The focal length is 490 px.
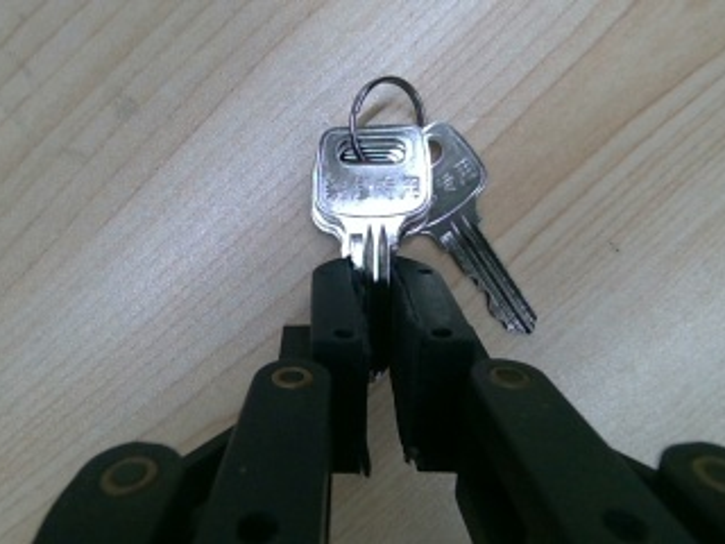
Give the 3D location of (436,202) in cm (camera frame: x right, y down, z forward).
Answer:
(1.4, -1.3, 9.5)

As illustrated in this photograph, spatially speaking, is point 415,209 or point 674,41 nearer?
point 415,209

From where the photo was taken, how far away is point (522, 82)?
0.115m

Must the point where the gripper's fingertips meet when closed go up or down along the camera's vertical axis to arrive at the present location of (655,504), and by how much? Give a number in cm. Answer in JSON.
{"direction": "down", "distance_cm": 1.6}

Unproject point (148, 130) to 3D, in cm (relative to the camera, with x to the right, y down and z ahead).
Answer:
(-4.9, -3.2, 10.9)

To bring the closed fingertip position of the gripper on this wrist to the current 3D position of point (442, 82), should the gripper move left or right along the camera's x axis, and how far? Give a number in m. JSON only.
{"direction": "right", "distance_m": 0.018}

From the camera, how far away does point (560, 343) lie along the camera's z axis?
11.8 cm

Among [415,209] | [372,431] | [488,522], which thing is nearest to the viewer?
[488,522]

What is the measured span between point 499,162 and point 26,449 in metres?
0.130

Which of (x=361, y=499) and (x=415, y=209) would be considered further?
(x=361, y=499)

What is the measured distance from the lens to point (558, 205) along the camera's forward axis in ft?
0.384

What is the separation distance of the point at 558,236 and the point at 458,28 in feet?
0.174

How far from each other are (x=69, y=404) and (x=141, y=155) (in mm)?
61

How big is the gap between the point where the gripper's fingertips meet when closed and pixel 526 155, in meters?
0.051

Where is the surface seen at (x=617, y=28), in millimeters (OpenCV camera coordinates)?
(58, -56, 117)

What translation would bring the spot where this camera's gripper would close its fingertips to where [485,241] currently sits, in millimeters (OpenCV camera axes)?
(28, -15, 1)

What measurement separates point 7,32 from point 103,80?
0.024 meters

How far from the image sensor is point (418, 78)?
0.113m

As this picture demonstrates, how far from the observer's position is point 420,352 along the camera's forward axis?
0.251 ft

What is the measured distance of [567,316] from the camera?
0.388 feet

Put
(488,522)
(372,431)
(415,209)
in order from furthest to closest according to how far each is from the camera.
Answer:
1. (372,431)
2. (415,209)
3. (488,522)

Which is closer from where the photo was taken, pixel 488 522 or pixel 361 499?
pixel 488 522

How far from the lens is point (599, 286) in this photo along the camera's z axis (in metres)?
0.119

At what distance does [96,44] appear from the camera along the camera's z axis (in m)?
0.107

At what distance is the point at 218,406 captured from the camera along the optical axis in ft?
0.369

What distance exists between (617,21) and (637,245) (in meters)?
0.052
